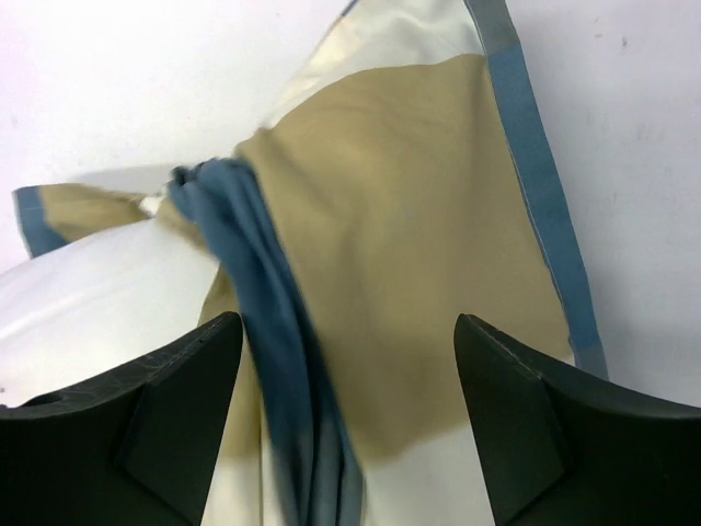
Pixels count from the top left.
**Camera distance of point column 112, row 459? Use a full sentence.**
The distance from the camera to point column 112, row 459 is 2.8 inches.

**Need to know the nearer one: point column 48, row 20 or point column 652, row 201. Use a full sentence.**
Depth-wise, of point column 48, row 20 and point column 652, row 201, the nearer is point column 652, row 201.

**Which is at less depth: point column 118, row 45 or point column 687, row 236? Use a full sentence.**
Measured from the camera, the closer of point column 118, row 45 and point column 687, row 236 is point column 687, row 236.

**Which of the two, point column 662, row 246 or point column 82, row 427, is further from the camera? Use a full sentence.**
Between point column 662, row 246 and point column 82, row 427, the more distant from the lens is point column 662, row 246.

